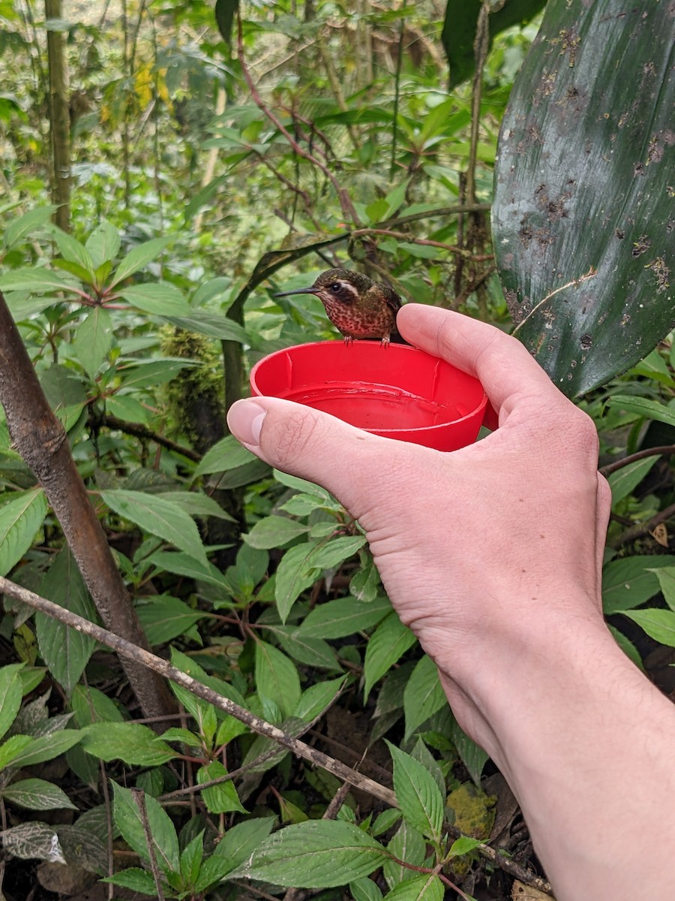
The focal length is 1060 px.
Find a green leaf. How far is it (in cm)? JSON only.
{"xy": [313, 856], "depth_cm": 74.9}
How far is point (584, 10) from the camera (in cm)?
81.8
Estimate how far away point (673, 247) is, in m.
0.765
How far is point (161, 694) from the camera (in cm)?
94.4
